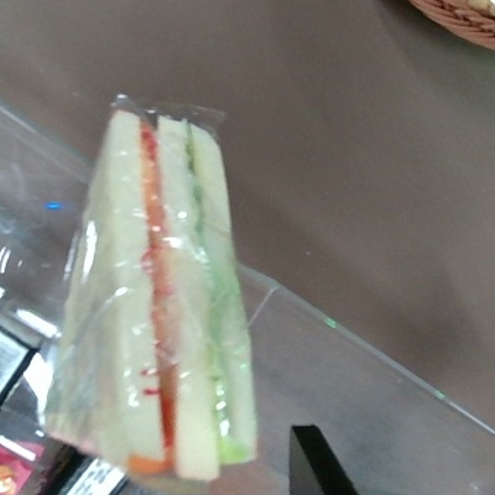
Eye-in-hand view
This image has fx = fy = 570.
measured fingertip distance to the sandwich seen at (158, 311): 37 millimetres.
